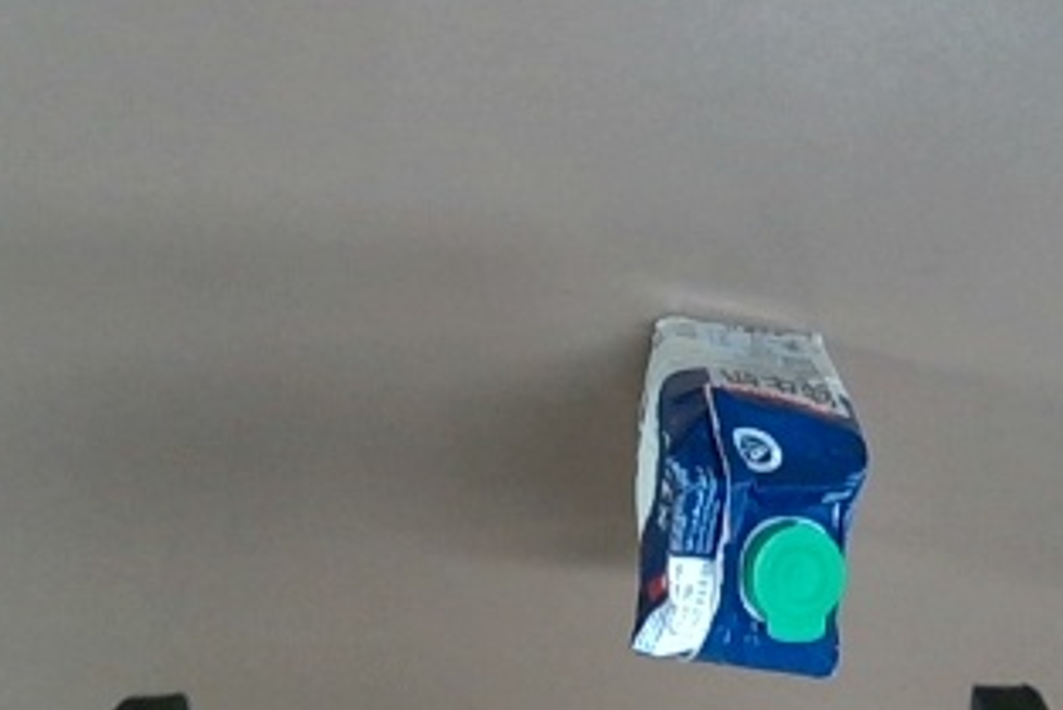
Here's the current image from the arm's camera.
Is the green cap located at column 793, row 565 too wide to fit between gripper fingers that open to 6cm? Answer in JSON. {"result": false}
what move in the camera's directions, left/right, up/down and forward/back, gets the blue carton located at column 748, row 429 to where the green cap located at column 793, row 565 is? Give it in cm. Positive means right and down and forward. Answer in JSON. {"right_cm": 1.2, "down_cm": 3.8, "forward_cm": -2.4}
